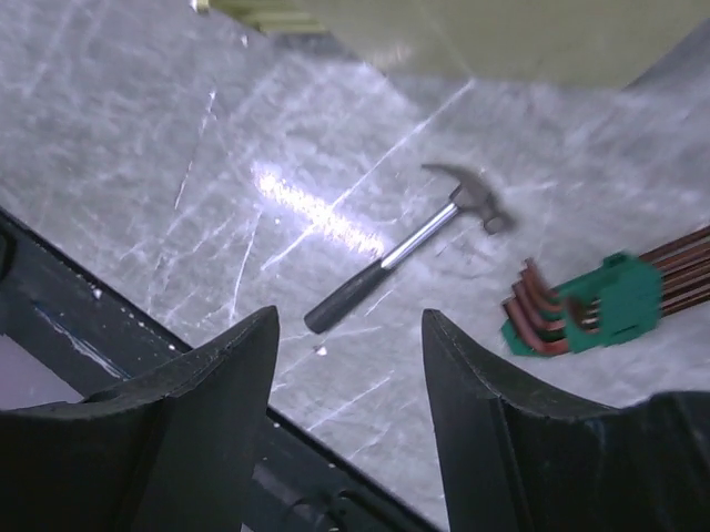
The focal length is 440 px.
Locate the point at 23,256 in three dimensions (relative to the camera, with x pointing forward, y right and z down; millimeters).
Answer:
(445, -351, -7)

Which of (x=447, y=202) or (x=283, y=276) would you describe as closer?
(x=447, y=202)

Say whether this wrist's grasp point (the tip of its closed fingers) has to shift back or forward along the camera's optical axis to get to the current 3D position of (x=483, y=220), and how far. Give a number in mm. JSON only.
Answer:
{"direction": "forward", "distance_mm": 140}

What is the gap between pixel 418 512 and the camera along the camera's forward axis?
0.34 m

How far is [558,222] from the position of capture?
275 mm

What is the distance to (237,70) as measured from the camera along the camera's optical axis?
33.1 centimetres

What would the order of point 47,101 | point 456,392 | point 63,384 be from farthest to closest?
point 63,384 → point 47,101 → point 456,392

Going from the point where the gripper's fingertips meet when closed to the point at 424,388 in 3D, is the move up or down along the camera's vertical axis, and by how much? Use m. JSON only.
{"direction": "down", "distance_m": 0.075}

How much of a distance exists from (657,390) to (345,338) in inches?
8.34

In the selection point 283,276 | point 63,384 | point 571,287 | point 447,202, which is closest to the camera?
point 571,287

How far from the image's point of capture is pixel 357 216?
0.32 m

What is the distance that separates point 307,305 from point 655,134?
0.26 m

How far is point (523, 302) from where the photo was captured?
28.1 centimetres

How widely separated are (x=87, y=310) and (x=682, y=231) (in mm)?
498

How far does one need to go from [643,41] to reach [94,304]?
18.51 inches

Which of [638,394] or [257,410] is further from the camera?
[638,394]

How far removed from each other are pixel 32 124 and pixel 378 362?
15.64 inches

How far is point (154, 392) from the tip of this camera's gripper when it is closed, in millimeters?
79

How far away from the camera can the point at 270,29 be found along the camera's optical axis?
0.29m

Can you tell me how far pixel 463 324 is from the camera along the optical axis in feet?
1.01

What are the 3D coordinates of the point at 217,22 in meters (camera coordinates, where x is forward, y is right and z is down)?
(0.330, -0.112, -0.184)

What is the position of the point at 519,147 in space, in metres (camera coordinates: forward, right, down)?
(0.275, 0.099, -0.073)

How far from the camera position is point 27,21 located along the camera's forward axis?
1.287 ft

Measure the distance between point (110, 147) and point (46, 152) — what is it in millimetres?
83

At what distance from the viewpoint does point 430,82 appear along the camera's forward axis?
0.29 meters

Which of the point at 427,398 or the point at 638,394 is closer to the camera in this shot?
the point at 638,394

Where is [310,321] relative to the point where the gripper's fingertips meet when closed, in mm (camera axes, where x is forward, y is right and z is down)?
(184, -36, 26)
